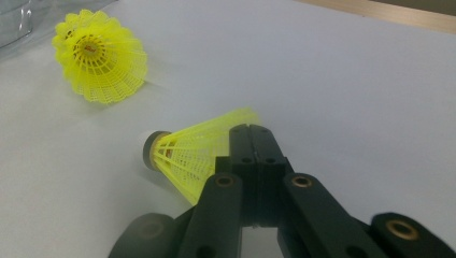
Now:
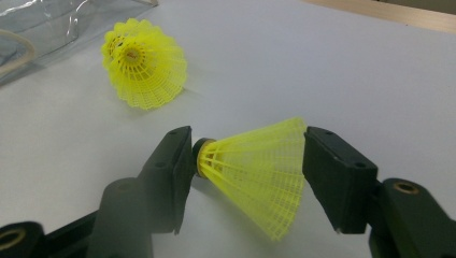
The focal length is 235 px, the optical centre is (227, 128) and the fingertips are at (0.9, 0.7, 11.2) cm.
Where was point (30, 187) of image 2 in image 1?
out of view
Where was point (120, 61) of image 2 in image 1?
[77, 55]
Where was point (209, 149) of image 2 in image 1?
[161, 142]
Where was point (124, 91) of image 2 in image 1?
[80, 86]
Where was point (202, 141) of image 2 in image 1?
[156, 134]
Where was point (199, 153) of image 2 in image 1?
[152, 146]
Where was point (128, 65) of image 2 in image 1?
[86, 58]
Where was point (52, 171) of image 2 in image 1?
[1, 172]
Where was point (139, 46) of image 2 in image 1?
[97, 39]
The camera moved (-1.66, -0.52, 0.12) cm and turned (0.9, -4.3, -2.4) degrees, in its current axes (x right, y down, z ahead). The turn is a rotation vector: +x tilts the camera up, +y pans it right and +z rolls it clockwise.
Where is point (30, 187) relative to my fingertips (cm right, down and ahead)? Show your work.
In image 1: out of view, so can't triangulate
Depth by eye ≈ 16.7 cm
Right of the camera ≈ -14.2 cm
Down from the camera ≈ 4.3 cm
From the fingertips = (right, down, depth) − fingertips = (-14.2, 4.3, 16.7) − (0.9, 0.7, 11.2) = (-15.1, 3.6, 5.5) cm
Between the fingers? no
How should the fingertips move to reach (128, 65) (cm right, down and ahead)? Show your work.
In image 1: (86, 58)
Lens distortion: small
Without the rotation = (86, 58) rotated by (-0.9, 4.3, 2.4) degrees = (112, 59)
Parallax in x = 112 − 128 = -16 px
Pixels from centre = 112 − 227 = -115 px
Depth = (focal length × move right − pixels from centre × move ahead) ÷ parallax = (235 × (-1.66) − (-115) × 0.12) ÷ (-16) = (-390.1 − (-13.8)) ÷ (-16) = -376.3 ÷ (-16) = 23.5 cm
Right of the camera = (x − centre x) × depth ÷ focal length = (128 − 227) × 23.5 ÷ 235 = -9.9 cm
Down from the camera = (y − centre y) × depth ÷ focal length = (65 − 128) × 23.5 ÷ 235 = -6.3 cm
From the fingertips = (right, down, depth) − fingertips = (-9.9, -6.3, 23.5) − (0.9, 0.7, 11.2) = (-10.8, -7.0, 12.3) cm
Between the fingers? no
